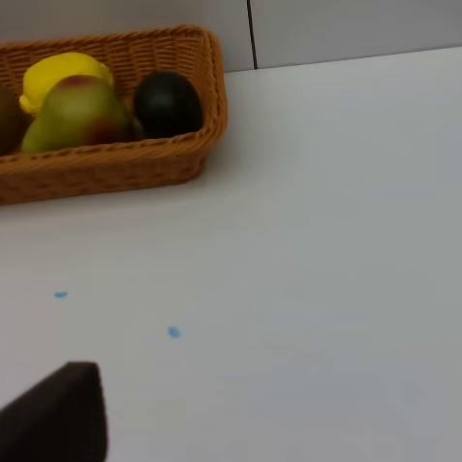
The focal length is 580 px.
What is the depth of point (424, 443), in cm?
38.5
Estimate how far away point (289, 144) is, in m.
0.60
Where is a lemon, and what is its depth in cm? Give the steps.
Location: (63, 73)
Endpoints: (22, 93), (103, 64)
Size in pixels = sqrt((103 - 22)**2 + (93 - 64)**2) = 86 px
Actual size ~ 7.9 cm
Depth = focal length * actual size / size in pixels = 580 * 7.9 / 86 = 53.3 cm
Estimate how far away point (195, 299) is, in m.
0.47
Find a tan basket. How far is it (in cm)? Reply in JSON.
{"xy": [125, 164], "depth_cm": 51.0}
